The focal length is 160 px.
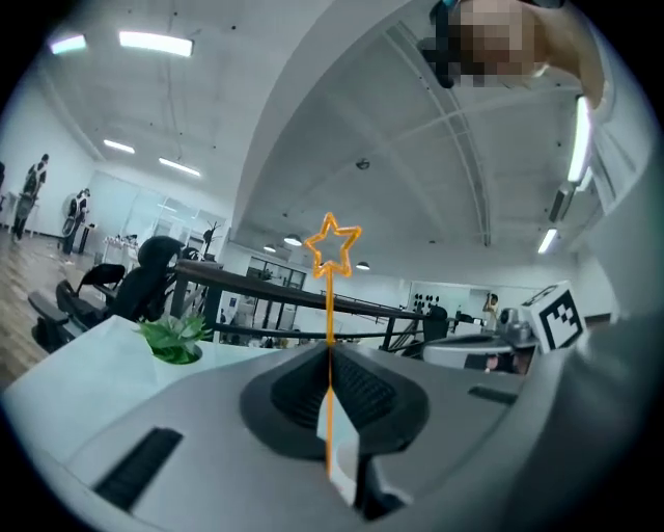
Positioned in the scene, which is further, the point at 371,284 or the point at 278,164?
the point at 371,284

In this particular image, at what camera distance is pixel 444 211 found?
3.22m

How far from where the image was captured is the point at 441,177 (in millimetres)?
2344

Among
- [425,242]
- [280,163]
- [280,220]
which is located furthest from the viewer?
[280,220]

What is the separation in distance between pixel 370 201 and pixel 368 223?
1.11 metres

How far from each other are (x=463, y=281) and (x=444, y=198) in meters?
2.82

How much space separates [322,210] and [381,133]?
2794 millimetres

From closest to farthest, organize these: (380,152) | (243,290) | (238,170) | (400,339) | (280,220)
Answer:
1. (243,290)
2. (380,152)
3. (238,170)
4. (400,339)
5. (280,220)

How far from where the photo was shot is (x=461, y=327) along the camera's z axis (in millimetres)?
1527

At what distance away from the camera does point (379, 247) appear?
19.988 feet

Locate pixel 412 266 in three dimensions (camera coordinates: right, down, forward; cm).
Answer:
(290.9, 6.9, 522.6)

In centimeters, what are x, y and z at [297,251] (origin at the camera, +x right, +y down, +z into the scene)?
(-149.6, -55.7, 677.1)

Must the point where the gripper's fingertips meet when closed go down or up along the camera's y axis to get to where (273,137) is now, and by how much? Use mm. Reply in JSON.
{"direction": "up", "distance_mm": 1157}

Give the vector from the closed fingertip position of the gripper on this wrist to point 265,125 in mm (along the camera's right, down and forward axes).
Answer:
(-538, -1174, 840)

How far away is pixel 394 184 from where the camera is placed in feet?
9.55

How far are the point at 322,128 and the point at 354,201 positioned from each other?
6.475 ft

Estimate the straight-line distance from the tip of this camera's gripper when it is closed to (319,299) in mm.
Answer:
758

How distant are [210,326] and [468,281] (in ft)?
19.18

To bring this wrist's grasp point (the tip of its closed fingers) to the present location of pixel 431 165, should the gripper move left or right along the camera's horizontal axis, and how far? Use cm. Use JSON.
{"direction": "right", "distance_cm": 174.8}

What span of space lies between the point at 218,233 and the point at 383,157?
14.753 feet

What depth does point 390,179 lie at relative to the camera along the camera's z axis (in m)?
2.81

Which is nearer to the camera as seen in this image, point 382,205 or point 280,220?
point 382,205

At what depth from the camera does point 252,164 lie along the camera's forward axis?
144.5cm

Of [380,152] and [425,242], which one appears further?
[425,242]

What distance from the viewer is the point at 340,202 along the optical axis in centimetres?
392.4

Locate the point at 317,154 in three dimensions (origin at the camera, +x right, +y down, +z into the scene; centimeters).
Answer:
(-24.8, -207.8, 257.9)

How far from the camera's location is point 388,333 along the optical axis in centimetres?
132.5
